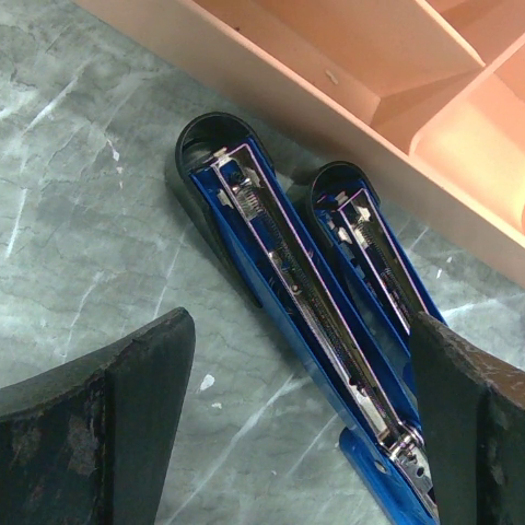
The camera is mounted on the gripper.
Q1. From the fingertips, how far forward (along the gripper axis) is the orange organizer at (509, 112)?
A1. 3.7 inches

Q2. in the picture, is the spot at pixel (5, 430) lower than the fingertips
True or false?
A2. True

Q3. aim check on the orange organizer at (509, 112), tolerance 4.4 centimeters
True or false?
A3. False

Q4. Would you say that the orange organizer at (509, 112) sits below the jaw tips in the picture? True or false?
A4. False

